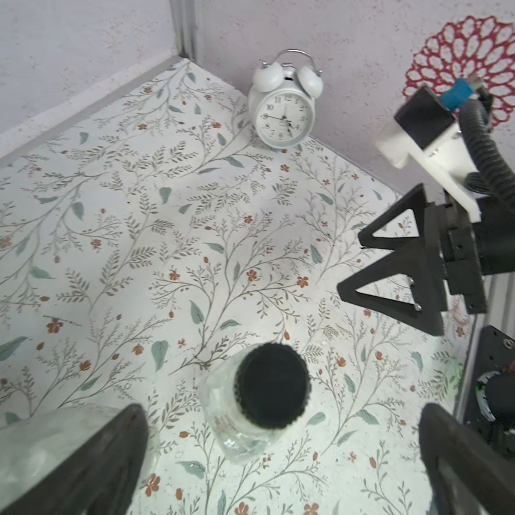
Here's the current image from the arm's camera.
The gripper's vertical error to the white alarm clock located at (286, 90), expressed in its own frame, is 10 centimeters up.
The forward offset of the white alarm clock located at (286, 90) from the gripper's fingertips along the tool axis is 43 centimeters.
